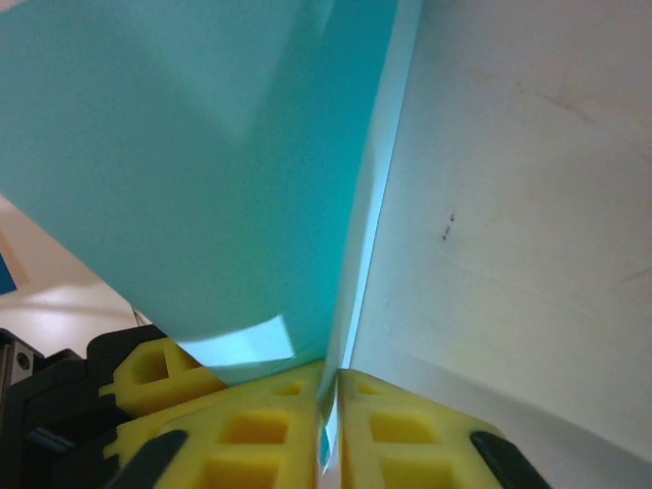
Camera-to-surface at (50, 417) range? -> about 4 inches
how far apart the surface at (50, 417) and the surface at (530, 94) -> about 5 inches
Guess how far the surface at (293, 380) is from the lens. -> about 3 inches
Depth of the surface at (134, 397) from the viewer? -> about 4 inches
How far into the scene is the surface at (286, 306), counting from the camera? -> about 4 inches
